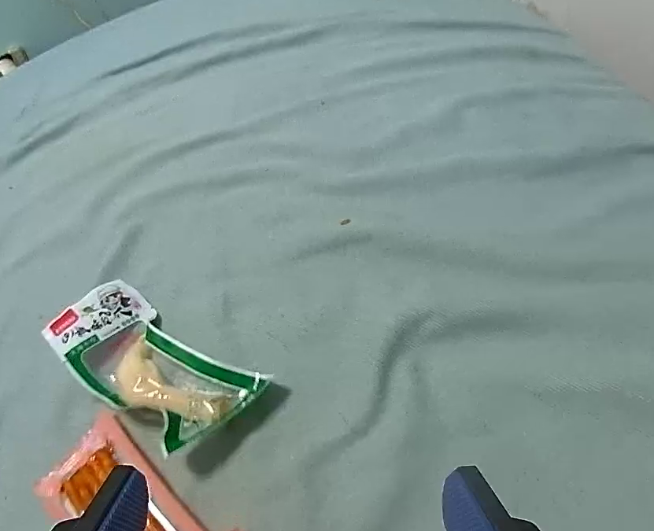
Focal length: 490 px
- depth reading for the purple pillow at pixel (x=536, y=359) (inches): Not visible.
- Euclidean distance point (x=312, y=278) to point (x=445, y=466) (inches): 4.7
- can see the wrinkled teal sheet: Yes.
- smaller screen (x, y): Not in frame.
